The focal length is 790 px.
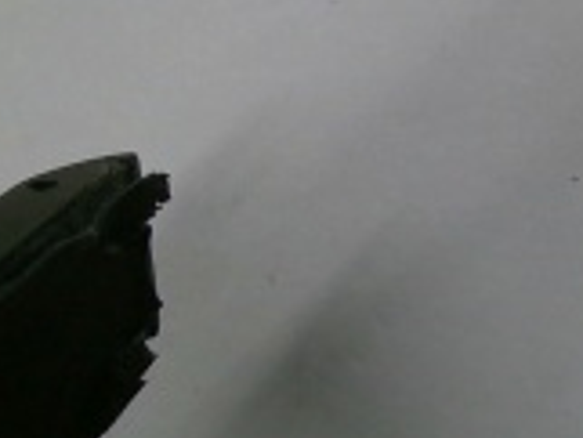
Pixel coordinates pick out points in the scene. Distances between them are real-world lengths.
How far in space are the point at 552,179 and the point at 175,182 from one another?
59mm

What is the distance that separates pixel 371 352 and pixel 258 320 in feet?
0.058

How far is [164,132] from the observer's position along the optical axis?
0.439 feet

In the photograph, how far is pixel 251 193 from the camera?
126 mm

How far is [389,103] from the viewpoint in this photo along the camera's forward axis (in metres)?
0.122

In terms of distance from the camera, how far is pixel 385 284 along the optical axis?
11.5cm

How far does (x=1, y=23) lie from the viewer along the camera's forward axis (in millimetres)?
151

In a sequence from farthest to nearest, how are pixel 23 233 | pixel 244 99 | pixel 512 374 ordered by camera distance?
pixel 244 99, pixel 512 374, pixel 23 233

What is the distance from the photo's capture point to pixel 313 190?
0.122m

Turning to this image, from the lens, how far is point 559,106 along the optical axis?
0.112 meters

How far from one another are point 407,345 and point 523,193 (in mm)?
27

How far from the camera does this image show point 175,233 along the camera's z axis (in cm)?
12.9

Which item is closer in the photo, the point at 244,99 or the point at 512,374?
the point at 512,374

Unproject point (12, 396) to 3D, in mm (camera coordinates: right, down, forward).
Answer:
(-23, 15, 75)

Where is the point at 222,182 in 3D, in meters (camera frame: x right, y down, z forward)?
(-0.010, -0.006, 0.128)

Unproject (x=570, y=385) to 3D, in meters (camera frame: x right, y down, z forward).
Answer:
(0.037, 0.023, 0.102)

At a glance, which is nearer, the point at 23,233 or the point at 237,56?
the point at 23,233

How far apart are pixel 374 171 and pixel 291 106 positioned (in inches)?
0.71

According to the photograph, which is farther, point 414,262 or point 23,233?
point 414,262

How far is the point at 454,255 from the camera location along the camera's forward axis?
0.112m

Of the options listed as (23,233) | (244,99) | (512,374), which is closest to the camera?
(23,233)
